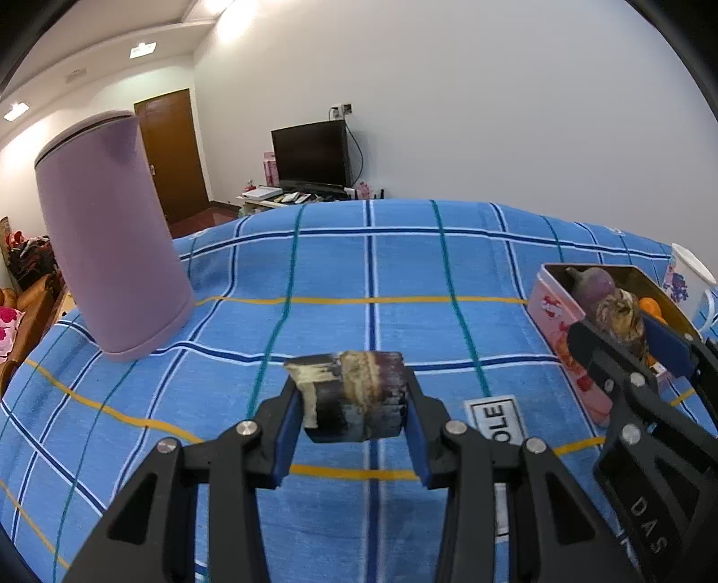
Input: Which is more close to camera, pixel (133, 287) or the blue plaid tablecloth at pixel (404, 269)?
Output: Pixel (133, 287).
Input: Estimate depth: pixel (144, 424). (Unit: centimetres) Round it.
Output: 14 centimetres.
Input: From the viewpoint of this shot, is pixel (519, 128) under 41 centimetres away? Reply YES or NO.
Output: NO.
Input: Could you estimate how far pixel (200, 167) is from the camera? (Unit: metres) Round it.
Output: 3.34 metres.
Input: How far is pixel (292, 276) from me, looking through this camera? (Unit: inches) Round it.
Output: 11 inches.
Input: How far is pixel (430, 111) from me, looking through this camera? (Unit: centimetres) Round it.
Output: 109 centimetres.
